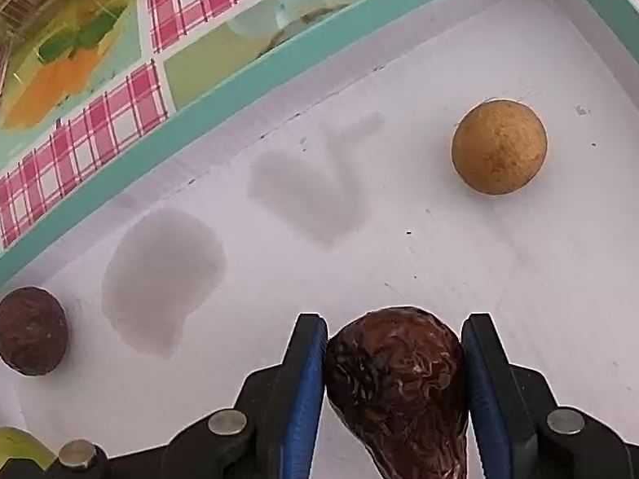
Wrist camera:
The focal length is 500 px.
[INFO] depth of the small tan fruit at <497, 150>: 13 cm
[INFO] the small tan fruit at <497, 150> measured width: 3 cm
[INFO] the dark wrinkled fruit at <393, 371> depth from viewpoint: 10 cm
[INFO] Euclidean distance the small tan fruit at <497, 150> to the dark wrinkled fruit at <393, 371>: 6 cm
